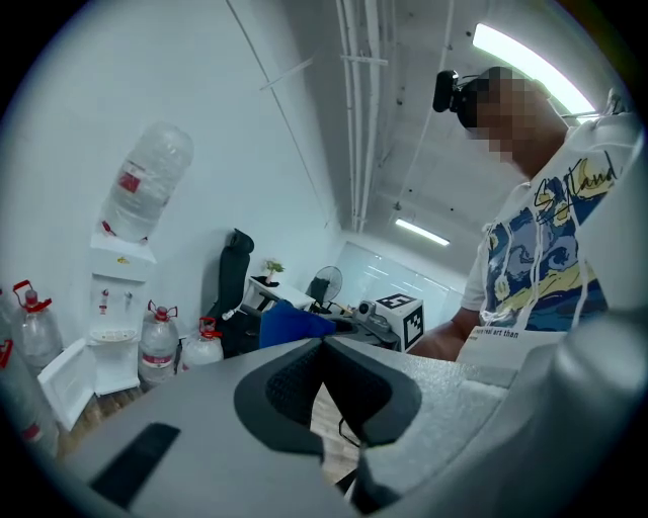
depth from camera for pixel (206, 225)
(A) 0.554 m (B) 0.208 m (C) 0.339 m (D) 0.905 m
D
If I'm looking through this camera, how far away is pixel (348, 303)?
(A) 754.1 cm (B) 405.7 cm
B
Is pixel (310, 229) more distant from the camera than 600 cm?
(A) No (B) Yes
A
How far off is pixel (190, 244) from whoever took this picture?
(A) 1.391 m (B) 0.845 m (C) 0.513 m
B
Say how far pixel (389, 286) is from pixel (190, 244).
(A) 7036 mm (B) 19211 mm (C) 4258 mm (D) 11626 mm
C
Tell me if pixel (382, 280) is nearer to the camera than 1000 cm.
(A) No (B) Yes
B
